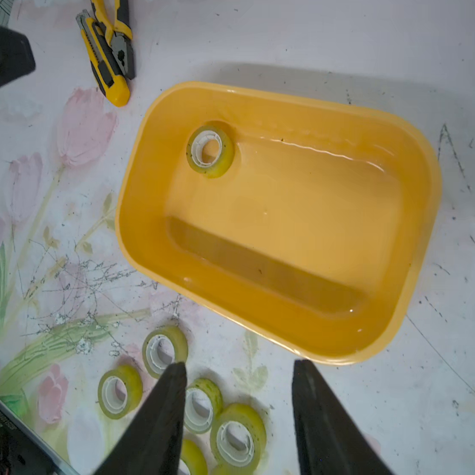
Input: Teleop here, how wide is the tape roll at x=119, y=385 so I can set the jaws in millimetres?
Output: Probably around 51 millimetres.
